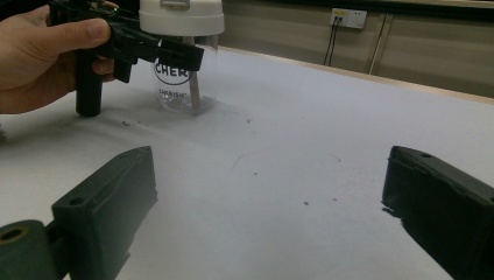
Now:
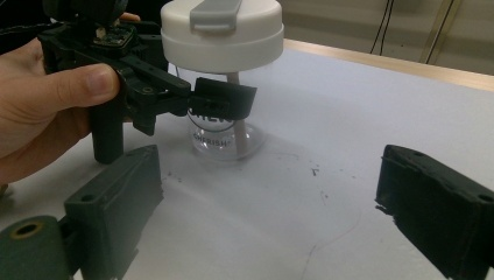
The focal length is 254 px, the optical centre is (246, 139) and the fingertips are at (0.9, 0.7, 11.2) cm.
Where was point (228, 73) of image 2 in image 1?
[184, 38]
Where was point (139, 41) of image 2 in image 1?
[119, 19]
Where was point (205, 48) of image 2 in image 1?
[169, 18]
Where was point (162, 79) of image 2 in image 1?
[138, 34]
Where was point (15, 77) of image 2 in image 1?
[30, 26]
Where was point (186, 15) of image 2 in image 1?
out of view
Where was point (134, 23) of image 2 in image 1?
[115, 10]
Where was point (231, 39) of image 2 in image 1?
[186, 12]
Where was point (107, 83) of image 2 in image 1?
[103, 30]
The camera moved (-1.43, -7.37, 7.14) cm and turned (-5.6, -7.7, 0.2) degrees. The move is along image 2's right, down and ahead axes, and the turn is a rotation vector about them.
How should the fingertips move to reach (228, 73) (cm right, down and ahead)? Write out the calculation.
Same point in image 1: (184, 38)
Lens distortion: small
Without the rotation = (184, 38) rotated by (5.6, 7.7, -0.2) degrees = (217, 11)
Parallax in y = 11 − 73 = -62 px
Pixels from centre = 11 − 139 = -128 px
Depth = (focal length × move down − pixels from centre × move ahead) ÷ parallax = (254 × (-7.37) − (-128) × 7.14) ÷ (-62) = (-1871.98 − (-913.92)) ÷ (-62) = -958.06 ÷ (-62) = 15.5 cm
Right of the camera = (x − centre x) × depth ÷ focal length = (228 − 246) × 15.5 ÷ 254 = -1.1 cm
Down from the camera = (y − centre y) × depth ÷ focal length = (73 − 139) × 15.5 ÷ 254 = -4.0 cm
From the fingertips = (right, down, depth) − fingertips = (-1.1, -4.0, 15.5) − (0.9, 0.7, 11.2) = (-2.0, -4.7, 4.3) cm
Between the fingers? no
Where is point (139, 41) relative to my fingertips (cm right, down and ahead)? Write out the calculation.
Same point in image 1: (119, 19)
Lens distortion: small
Without the rotation = (119, 19) rotated by (5.6, 7.7, -0.2) degrees = (154, -5)
Parallax in y = -5 − 41 = -46 px
Pixels from centre = -5 − 139 = -144 px
Depth = (focal length × move down − pixels from centre × move ahead) ÷ parallax = (254 × (-7.37) − (-144) × 7.14) ÷ (-46) = (-1871.98 − (-1028.16)) ÷ (-46) = -843.82 ÷ (-46) = 18.3 cm
Right of the camera = (x − centre x) × depth ÷ focal length = (139 − 246) × 18.3 ÷ 254 = -7.7 cm
Down from the camera = (y − centre y) × depth ÷ focal length = (41 − 139) × 18.3 ÷ 254 = -7.1 cm
From the fingertips = (right, down, depth) − fingertips = (-7.7, -7.1, 18.3) − (0.9, 0.7, 11.2) = (-8.6, -7.8, 7.1) cm
Between the fingers? no
